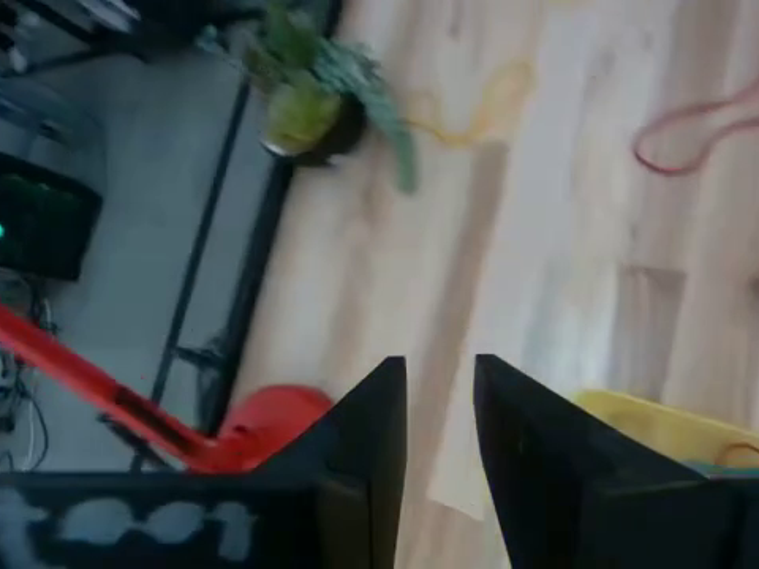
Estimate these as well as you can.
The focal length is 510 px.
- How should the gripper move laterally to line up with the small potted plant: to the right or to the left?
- left
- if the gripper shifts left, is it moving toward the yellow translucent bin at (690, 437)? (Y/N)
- N
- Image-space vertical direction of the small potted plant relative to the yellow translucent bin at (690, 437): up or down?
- up
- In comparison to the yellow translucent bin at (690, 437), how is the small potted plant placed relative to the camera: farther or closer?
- farther
